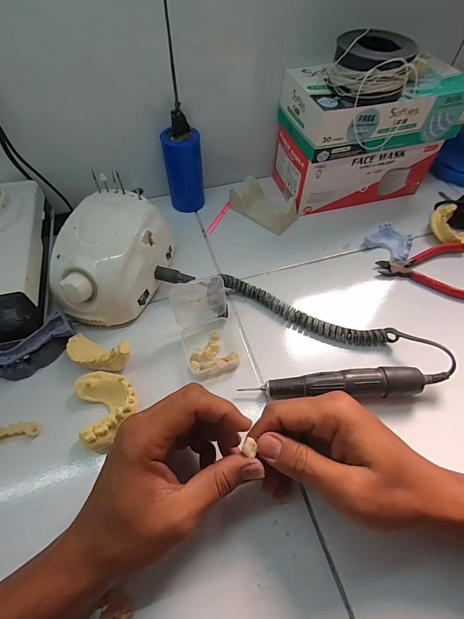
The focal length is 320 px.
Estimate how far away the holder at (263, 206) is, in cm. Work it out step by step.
Edges: (232, 186), (294, 222)
Real size ≈ 10.3 cm
Size in the image = √((294 - 232)² + (222 - 186)²) = 72 px
Distance = focal length · real size / size in the image = 320 · 10.3 / 72 = 45.8 cm
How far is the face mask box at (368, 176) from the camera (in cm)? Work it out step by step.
Edges: (273, 165), (423, 180)
Real size ≈ 21.9 cm
Size in the image = √((423 - 273)² + (180 - 165)²) = 151 px
Distance = focal length · real size / size in the image = 320 · 21.9 / 151 = 46.4 cm
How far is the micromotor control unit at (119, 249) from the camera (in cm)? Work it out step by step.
Edges: (111, 189), (111, 326)
Real size ≈ 15.6 cm
Size in the image = 326 - 189 = 137 px
Distance = focal length · real size / size in the image = 320 · 15.6 / 137 = 36.4 cm
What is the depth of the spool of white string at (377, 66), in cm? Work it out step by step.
Edges: (326, 68), (413, 67)
Real size ≈ 9.5 cm
Size in the image = √((413 - 326)² + (68 - 67)²) = 87 px
Distance = focal length · real size / size in the image = 320 · 9.5 / 87 = 34.9 cm
